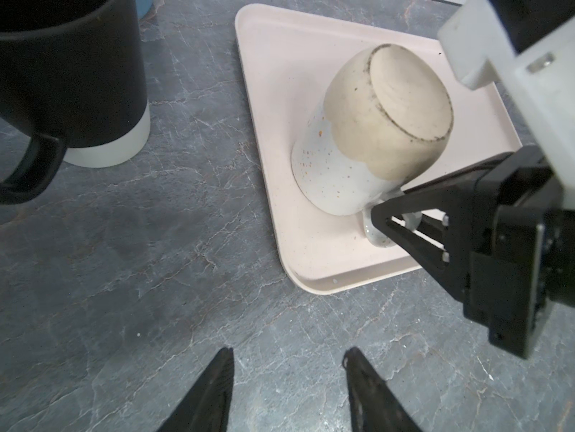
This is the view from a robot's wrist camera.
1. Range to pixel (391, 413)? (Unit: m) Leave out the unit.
0.061
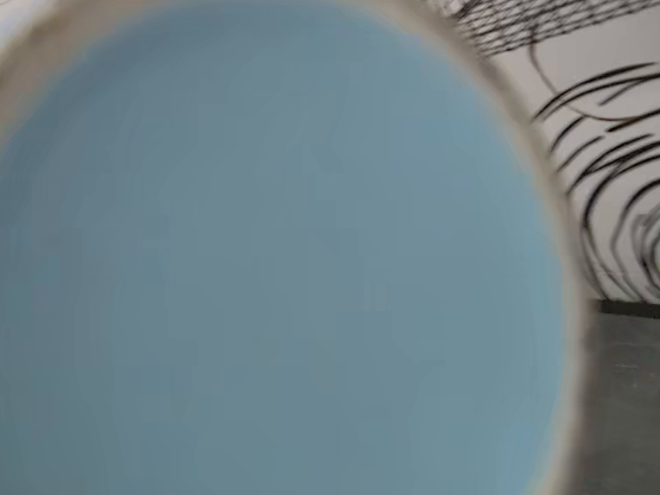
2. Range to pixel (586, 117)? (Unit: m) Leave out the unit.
0.600
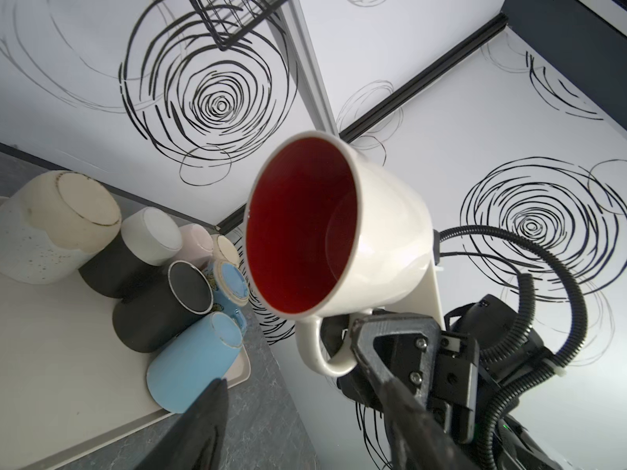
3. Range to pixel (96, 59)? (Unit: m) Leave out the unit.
0.349
